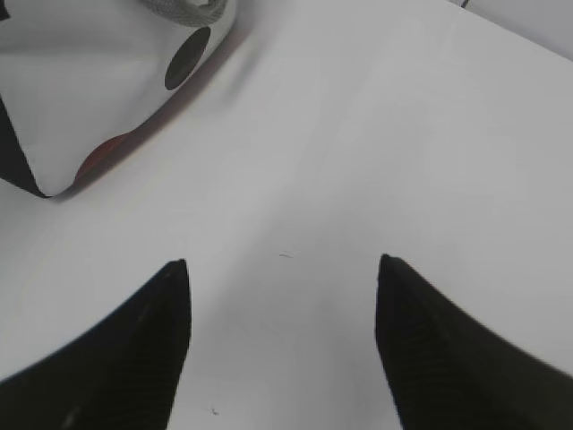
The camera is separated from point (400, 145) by 34.3cm.
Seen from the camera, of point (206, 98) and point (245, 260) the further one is point (206, 98).
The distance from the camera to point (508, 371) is 7.0cm.
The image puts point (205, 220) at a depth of 28.4cm.
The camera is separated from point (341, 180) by 31.7cm.
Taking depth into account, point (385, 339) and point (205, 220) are 18.9cm apart.
